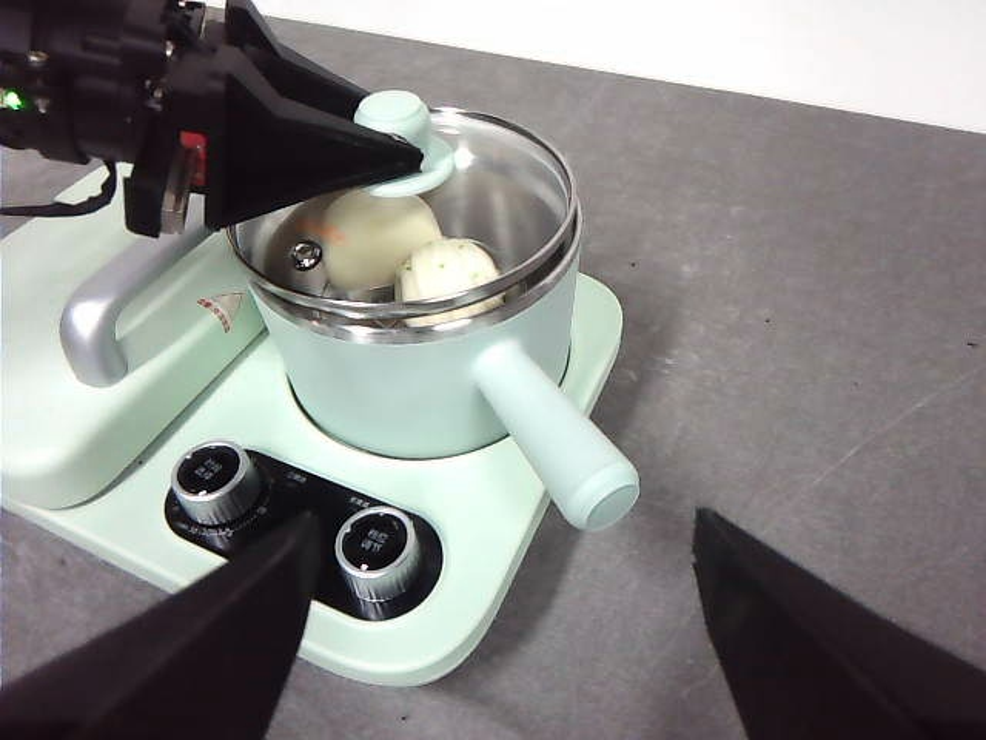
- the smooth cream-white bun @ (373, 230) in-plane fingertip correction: 2.6 inches left, 0.4 inches up
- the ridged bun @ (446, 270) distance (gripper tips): 8.6 inches
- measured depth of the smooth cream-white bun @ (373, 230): 13.5 inches
